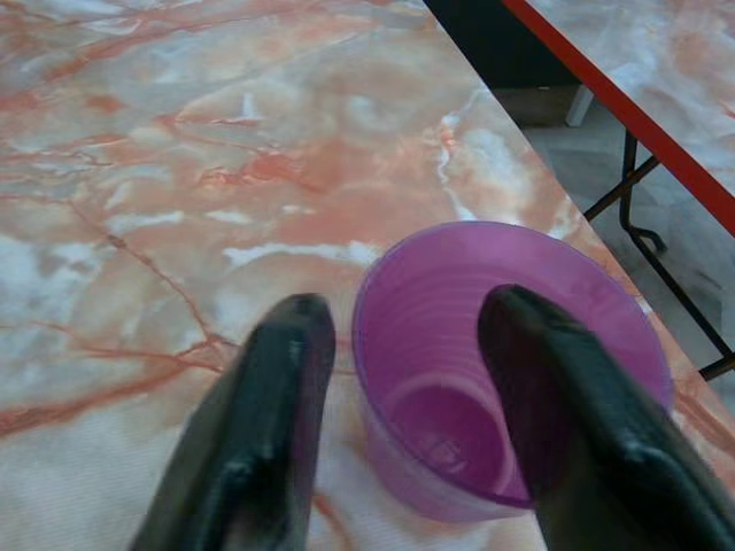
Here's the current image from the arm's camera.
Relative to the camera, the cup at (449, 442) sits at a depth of 17.4 centimetres.
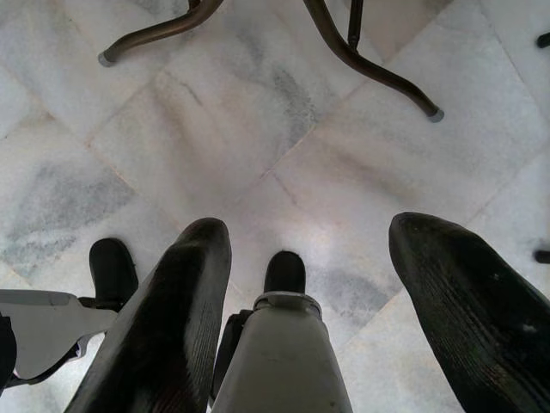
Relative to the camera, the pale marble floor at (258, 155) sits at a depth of 64.6 centimetres.
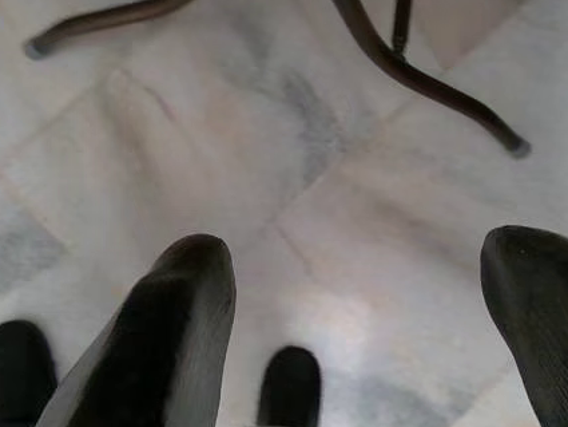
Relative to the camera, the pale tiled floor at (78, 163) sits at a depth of 67.1 centimetres.
